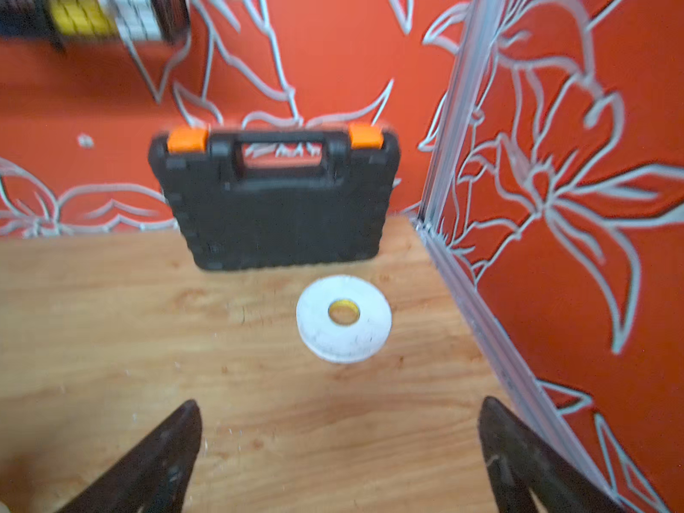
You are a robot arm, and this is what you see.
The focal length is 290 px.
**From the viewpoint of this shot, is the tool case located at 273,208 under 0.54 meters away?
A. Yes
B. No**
A. Yes

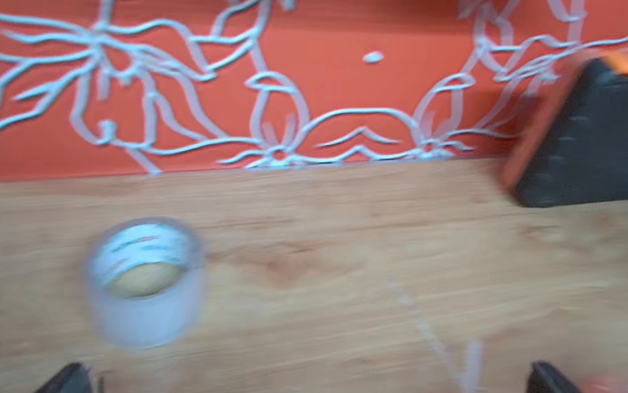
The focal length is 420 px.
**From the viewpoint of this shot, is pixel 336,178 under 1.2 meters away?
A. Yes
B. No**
A. Yes

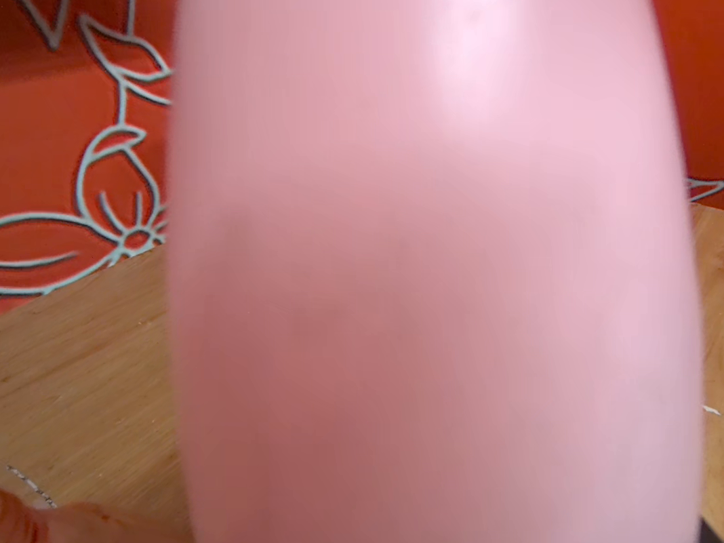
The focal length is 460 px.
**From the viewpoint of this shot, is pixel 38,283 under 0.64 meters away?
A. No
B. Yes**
B. Yes

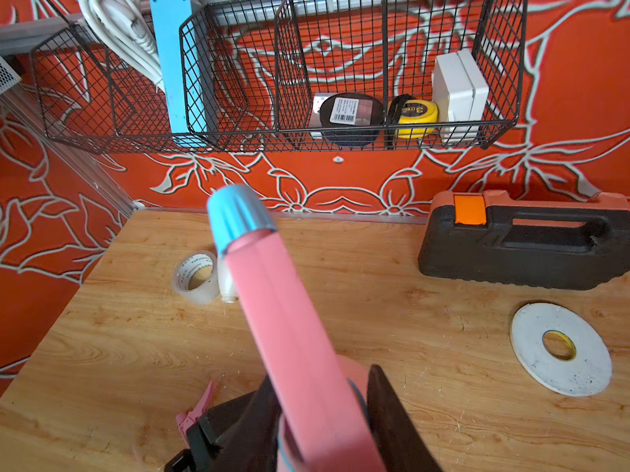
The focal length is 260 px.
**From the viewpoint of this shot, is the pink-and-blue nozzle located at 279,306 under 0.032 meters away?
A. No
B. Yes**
A. No

